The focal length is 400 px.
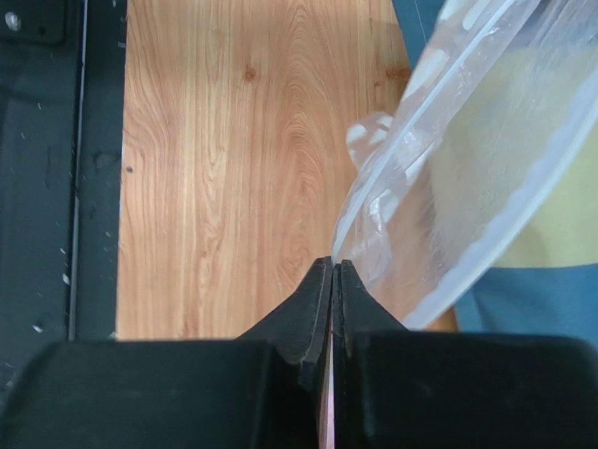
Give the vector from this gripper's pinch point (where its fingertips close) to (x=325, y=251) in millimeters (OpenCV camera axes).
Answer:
(17, 12, 271)

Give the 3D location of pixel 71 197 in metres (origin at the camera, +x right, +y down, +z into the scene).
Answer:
(-0.200, -0.024, 0.372)

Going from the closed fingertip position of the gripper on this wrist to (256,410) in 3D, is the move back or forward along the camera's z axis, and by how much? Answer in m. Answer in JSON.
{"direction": "back", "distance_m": 0.115}

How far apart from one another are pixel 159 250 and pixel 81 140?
0.12 m

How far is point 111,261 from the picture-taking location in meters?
0.38

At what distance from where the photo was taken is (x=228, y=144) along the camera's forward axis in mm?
405

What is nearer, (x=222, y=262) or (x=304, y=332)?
(x=304, y=332)

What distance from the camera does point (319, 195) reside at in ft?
1.39

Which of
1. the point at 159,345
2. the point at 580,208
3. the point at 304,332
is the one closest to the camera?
the point at 159,345

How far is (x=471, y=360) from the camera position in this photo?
3.2 centimetres

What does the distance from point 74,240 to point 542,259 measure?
1.340 feet

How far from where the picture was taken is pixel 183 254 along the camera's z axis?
387 mm

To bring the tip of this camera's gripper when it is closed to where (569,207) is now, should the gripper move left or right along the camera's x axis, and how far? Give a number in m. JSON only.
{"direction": "right", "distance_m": 0.217}

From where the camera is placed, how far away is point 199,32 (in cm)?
40.7

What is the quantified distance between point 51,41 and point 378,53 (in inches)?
12.64

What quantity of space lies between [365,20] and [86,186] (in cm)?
34.1

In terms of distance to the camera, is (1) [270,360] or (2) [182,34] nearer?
(1) [270,360]

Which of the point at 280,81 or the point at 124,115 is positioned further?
the point at 280,81

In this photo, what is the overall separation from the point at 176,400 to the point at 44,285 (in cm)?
38.8

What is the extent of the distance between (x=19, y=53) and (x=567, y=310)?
518 mm

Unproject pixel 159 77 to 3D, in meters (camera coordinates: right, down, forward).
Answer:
(-0.132, -0.141, 0.395)

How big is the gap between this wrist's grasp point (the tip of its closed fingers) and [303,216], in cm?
26.9

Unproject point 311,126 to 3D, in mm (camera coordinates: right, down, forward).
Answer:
(15, -103, 427)

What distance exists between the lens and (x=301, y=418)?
0.199 ft

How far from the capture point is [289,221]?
0.41m

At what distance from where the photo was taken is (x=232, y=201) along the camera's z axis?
0.40 m

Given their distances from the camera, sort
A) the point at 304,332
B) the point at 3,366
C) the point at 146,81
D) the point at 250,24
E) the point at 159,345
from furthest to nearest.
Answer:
1. the point at 250,24
2. the point at 146,81
3. the point at 3,366
4. the point at 304,332
5. the point at 159,345
